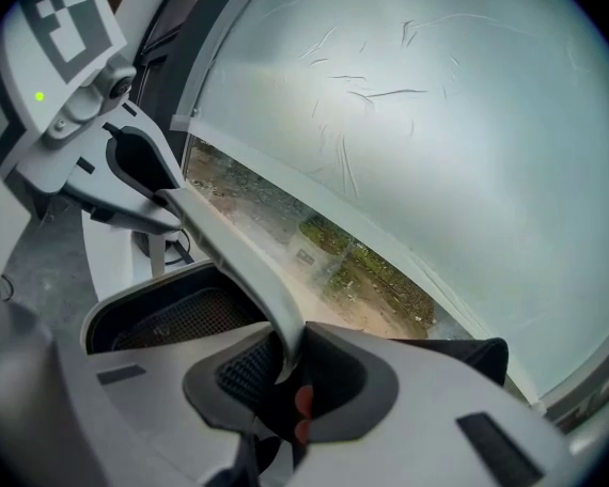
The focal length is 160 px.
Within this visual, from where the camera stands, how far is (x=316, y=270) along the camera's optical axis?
1.663ft

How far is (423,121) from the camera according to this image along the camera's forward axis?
0.170 meters

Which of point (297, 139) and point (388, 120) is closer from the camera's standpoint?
point (388, 120)

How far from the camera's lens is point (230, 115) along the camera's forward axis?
0.308 m

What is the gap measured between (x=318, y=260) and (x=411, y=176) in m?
0.342

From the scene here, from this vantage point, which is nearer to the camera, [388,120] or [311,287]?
[388,120]

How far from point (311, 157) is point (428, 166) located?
7.36 inches

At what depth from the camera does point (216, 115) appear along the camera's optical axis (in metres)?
0.326

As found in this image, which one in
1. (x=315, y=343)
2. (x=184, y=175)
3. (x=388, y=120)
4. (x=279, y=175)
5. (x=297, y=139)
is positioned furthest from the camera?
(x=184, y=175)

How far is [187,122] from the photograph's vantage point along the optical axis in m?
0.362

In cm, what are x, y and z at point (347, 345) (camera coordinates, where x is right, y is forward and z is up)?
(2.2, 7.0, -5.0)

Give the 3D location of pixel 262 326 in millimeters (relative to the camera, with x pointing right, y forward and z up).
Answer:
(-27, 95, -53)

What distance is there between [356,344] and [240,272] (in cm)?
7.6

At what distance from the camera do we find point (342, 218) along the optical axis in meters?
0.274

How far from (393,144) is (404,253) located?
17.0cm

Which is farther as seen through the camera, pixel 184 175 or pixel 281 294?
pixel 184 175

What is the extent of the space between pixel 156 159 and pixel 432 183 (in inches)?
13.03

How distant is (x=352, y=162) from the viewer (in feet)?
0.779

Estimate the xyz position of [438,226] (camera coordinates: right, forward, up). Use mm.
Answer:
(205, 207, 26)

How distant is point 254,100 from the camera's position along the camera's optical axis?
0.270 m

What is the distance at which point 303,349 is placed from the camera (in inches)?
3.69

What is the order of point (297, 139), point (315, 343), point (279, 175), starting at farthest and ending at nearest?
point (279, 175) > point (297, 139) > point (315, 343)

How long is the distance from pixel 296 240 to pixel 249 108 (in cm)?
37.0
